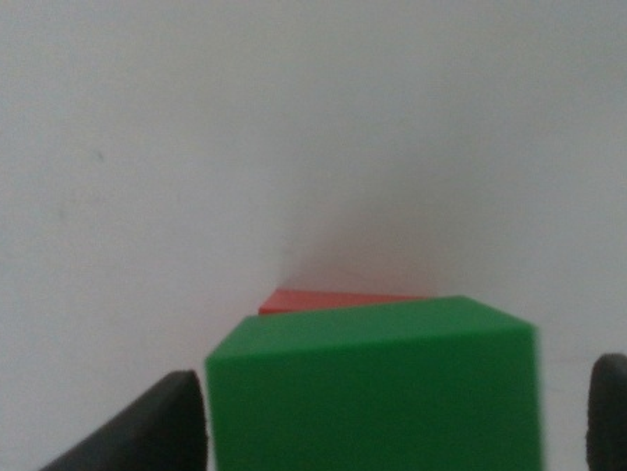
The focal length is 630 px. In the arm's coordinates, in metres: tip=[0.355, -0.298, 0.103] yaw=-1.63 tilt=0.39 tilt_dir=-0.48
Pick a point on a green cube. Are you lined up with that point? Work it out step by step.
Green cube: pixel (376, 407)
Going straight down, the gripper lands at: (403, 416)
Error right in the image ≈ -0.007 m
Error up in the image ≈ 0.005 m
Image right, in the arm's axes = (cos(yaw), sin(yaw)) = (cos(-1.63), sin(-1.63)) = (-0.059, -0.998)
Image up, in the arm's axes = (-sin(yaw), cos(yaw)) = (0.998, -0.059)
Move = error right × image right + error up × image up = -0.007 × (-0.059, -0.998) + 0.005 × (0.998, -0.059) = (0.005, 0.007) m
Target = tip + move = (0.355, -0.298) + (0.005, 0.007) = (0.360, -0.291) m
Length of the move = √(0.005² + 0.007²) = 0.009 m
Lined up (within 0.02 m)? 0.009 < 0.02, so yes
